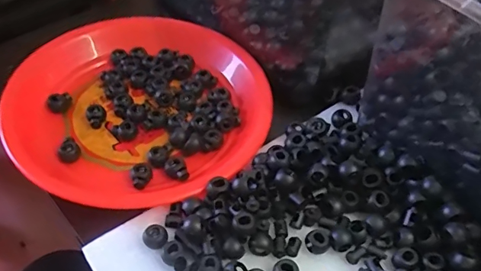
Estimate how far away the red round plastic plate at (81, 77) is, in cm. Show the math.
Opposite edges: (0, 114), (272, 114)
Real size ≈ 24.8 cm
Apparent size = 272 - 0 = 272 px
Focal length ≈ 470 px
Depth = focal length × real size / apparent size = 470 × 24.8 / 272 = 42.9 cm
